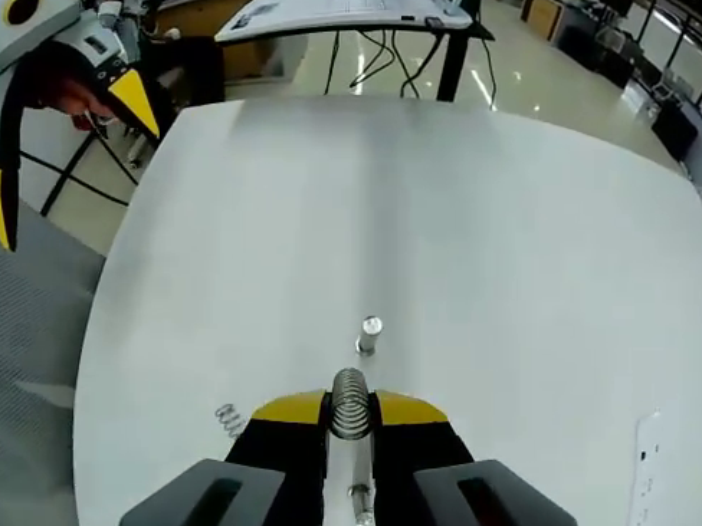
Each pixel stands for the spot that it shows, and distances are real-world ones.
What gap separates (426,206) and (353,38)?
271.9 centimetres

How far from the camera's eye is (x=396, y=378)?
21.1cm

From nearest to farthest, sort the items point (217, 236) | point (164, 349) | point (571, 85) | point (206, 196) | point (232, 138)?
point (164, 349), point (217, 236), point (206, 196), point (232, 138), point (571, 85)

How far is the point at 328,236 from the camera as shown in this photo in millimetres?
267

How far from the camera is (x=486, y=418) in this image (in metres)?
0.195

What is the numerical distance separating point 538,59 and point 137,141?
3.867 m

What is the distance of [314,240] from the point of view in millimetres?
264

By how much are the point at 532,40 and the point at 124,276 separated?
4819 mm

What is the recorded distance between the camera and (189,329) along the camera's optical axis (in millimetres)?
221

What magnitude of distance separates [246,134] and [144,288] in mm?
217

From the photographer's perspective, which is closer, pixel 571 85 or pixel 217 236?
pixel 217 236

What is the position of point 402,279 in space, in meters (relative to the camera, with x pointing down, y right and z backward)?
(0.014, 0.042, -0.249)

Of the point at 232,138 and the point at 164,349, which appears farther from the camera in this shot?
the point at 232,138

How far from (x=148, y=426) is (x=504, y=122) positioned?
544 mm

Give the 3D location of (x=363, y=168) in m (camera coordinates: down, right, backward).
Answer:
(-0.098, 0.013, -0.308)

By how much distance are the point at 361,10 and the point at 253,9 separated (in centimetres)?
13.9

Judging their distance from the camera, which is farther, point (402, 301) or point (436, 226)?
point (436, 226)

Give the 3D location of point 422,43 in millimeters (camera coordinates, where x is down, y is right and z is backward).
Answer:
(-1987, 659, -2189)

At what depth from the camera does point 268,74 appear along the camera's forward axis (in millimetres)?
1711

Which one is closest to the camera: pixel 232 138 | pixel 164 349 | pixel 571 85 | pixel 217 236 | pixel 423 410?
pixel 423 410

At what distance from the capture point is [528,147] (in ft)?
1.133

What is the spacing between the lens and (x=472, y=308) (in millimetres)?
238

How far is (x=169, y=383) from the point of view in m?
0.199
